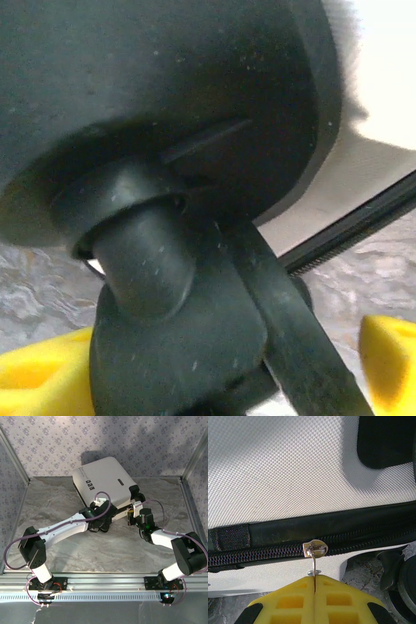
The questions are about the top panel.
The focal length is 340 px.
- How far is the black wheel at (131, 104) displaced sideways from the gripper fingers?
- Left: 1.9 centimeters
